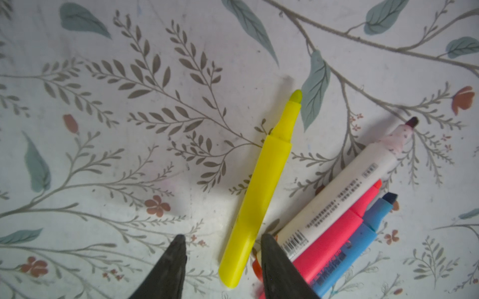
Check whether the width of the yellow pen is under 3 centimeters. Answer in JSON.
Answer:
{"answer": true}
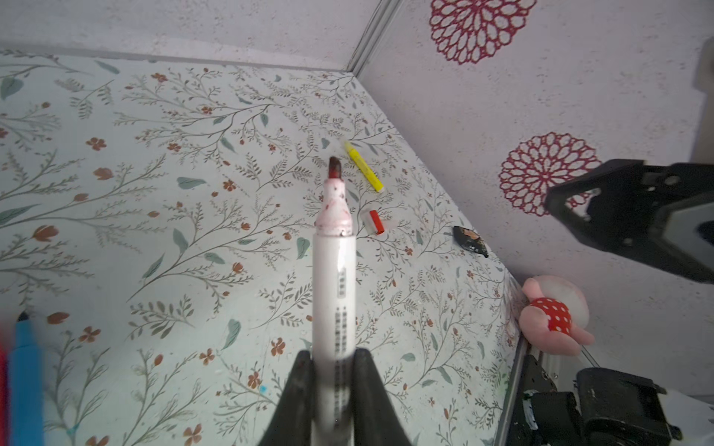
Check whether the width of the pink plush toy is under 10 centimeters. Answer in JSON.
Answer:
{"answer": false}
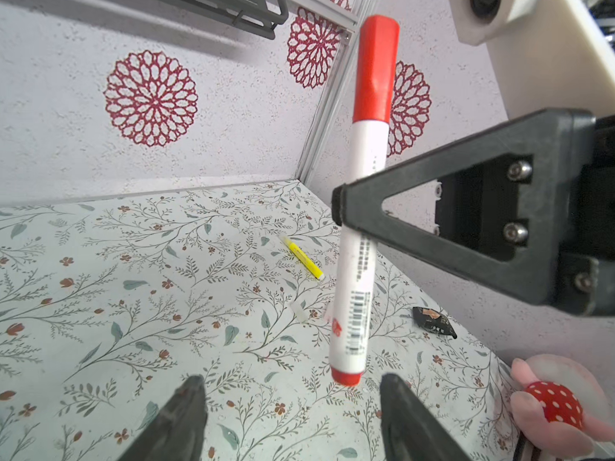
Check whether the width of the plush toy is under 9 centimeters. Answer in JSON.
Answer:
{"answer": false}
